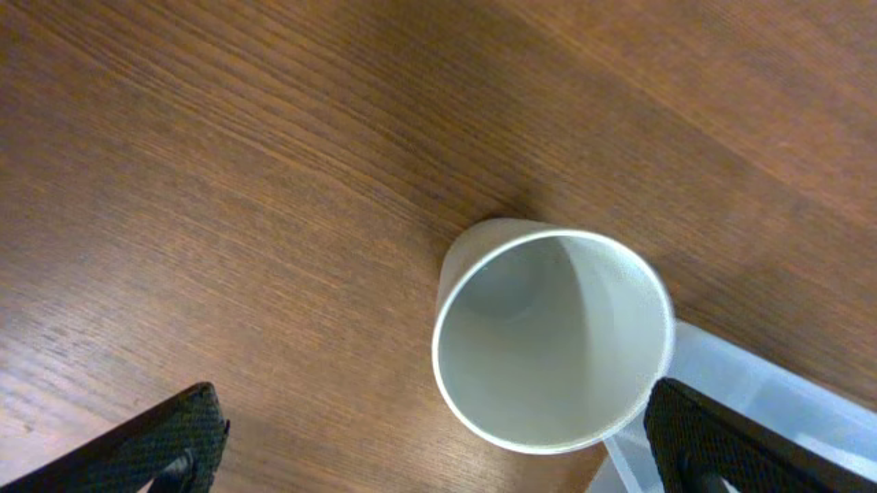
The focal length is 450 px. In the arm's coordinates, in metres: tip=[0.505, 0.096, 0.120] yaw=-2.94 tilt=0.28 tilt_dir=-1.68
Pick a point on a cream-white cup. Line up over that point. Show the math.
Cream-white cup: at (552, 340)
Spot straight below the gripper: (425, 331)
Error right in the image ≈ 0.060 m
Error up in the image ≈ -0.027 m
Image right, in the arm's axes = (cos(yaw), sin(yaw)) = (cos(-2.94), sin(-2.94)) = (-0.980, -0.200)
Image up, in the arm's axes = (-sin(yaw), cos(yaw)) = (0.200, -0.980)
Move = error right × image right + error up × image up = 0.060 × (-0.980, -0.200) + (-0.027) × (0.200, -0.980) = (-0.064, 0.014) m
New position = tip + move = (0.505, 0.096) + (-0.064, 0.014) = (0.441, 0.110) m
Distance to move = √((-0.064)² + 0.014²) = 0.066 m
Already lined up (within 0.02 m)? 0.066 ≥ 0.02, so no
